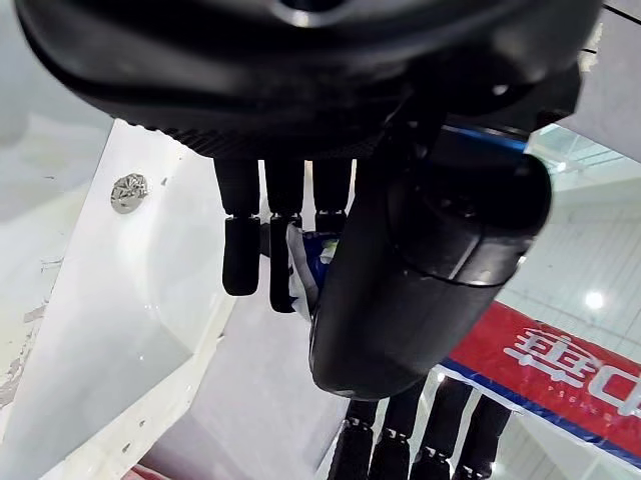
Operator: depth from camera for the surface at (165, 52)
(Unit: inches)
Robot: roughly 1.6 in
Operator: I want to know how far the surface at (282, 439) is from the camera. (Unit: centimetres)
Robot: roughly 60.2 cm
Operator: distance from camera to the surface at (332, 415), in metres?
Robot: roughly 0.586 m
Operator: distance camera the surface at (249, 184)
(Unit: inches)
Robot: roughly 4.9 in
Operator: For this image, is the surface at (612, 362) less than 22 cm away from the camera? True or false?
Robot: true
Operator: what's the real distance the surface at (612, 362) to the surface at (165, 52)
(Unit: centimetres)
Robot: roughly 15.2 cm
